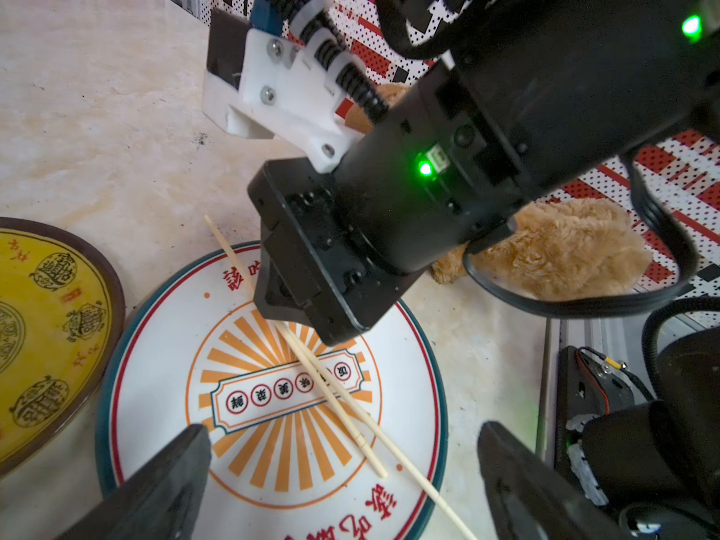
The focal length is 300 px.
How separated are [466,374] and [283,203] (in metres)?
0.22

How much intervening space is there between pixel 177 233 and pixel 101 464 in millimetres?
152

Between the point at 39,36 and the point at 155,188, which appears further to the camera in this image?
the point at 39,36

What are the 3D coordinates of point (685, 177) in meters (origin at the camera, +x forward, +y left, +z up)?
(0.377, -0.377, 0.101)

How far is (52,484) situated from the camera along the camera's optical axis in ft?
0.44

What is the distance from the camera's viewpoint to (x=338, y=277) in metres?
0.11

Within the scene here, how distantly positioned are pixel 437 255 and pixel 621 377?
30.9 cm

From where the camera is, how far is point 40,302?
0.17 m

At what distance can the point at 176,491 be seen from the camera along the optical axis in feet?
0.26

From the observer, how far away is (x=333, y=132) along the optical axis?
0.12m

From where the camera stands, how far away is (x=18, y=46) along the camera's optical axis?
0.934 ft

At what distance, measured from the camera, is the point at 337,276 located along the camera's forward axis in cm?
10.6

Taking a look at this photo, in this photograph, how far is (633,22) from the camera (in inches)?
2.78

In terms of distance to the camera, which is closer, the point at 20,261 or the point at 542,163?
the point at 542,163

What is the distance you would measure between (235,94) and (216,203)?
153 millimetres

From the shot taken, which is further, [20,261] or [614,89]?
[20,261]

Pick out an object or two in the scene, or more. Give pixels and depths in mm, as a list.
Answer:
- plate (158, 356): 167 mm

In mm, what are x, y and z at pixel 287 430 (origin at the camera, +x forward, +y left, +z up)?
(179, 44, -89)
